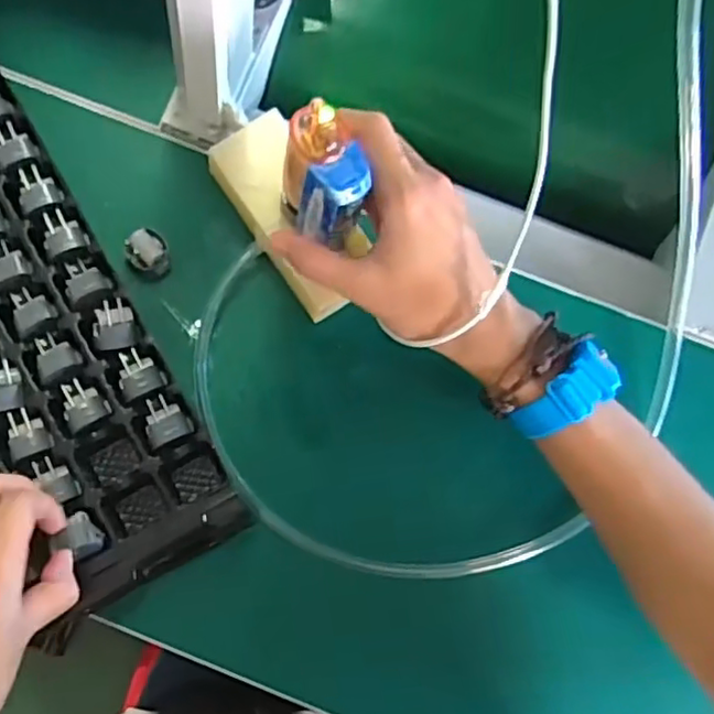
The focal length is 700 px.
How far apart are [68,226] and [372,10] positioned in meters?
0.323

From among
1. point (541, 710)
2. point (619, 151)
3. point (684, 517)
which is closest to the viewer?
point (684, 517)

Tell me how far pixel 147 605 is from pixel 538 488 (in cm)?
24.8

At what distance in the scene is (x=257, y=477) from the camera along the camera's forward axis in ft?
1.503

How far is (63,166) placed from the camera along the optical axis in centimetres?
44.6

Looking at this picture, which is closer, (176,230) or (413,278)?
(413,278)

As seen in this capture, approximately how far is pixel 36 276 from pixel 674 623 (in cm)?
39.7

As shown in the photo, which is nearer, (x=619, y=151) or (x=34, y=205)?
(x=34, y=205)

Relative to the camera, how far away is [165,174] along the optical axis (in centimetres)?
45.4

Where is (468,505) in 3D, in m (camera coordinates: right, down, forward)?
(0.066, 0.093, 0.439)

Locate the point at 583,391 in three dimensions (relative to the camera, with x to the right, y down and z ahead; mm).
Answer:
(109, 20, 372)

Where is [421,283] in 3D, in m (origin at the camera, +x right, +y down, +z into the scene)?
(0.030, -0.035, 0.380)

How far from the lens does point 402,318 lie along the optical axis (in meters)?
0.385

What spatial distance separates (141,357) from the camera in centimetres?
40.1

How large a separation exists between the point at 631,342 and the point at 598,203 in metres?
0.224

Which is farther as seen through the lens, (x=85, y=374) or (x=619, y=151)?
(x=619, y=151)

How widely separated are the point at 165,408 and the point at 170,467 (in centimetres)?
3.5

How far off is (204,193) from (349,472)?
201mm

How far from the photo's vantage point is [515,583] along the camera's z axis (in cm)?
42.7

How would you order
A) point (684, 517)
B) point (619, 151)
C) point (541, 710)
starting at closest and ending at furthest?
1. point (684, 517)
2. point (541, 710)
3. point (619, 151)

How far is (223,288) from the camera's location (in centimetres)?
43.5

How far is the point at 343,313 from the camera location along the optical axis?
45.3cm

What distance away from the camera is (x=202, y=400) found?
41.8 centimetres
